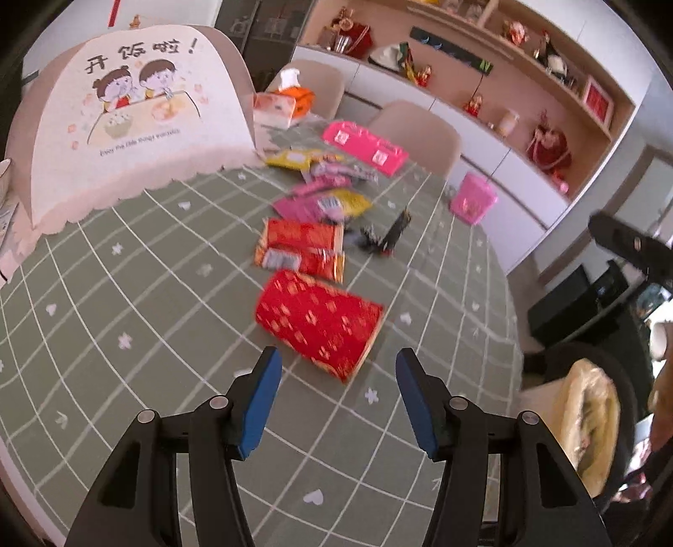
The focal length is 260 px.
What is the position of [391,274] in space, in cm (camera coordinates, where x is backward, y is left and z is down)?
(-30.8, -6.5, -1.2)

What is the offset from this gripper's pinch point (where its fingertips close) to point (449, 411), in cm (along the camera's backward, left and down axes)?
(6.0, -3.6, 0.6)

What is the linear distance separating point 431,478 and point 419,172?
0.62 meters

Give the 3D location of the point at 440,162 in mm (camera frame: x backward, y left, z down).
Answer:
(-877, -404, -480)

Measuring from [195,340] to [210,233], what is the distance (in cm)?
12.1

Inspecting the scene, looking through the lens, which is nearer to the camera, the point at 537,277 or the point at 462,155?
the point at 462,155

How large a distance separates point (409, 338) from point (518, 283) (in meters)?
2.53

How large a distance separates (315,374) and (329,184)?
0.856 feet

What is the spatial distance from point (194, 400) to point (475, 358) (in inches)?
11.82

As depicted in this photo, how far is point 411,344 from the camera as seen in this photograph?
0.26 meters

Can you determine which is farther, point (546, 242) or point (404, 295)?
point (546, 242)

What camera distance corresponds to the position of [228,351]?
188 mm

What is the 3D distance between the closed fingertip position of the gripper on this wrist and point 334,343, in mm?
37

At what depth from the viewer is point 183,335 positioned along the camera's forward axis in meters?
0.18

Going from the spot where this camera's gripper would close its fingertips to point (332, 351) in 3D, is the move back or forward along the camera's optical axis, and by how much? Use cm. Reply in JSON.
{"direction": "forward", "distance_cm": 3.7}

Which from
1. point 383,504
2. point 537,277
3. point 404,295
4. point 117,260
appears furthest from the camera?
point 537,277

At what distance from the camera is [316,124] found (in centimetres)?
54.8

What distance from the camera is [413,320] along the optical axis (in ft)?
0.90

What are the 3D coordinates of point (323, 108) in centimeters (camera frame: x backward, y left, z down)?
(-97.4, 6.3, -79.5)

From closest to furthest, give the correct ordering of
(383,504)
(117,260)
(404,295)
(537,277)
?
(383,504), (117,260), (404,295), (537,277)

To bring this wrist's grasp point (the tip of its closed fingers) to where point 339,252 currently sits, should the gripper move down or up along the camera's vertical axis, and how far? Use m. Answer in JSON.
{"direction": "up", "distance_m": 0.070}

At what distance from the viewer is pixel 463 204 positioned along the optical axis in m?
0.47

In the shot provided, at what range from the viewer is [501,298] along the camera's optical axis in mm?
379

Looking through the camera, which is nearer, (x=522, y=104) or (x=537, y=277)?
(x=522, y=104)

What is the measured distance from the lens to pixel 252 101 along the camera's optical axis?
41.5cm

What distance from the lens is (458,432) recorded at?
0.06m

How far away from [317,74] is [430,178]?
33.87 inches
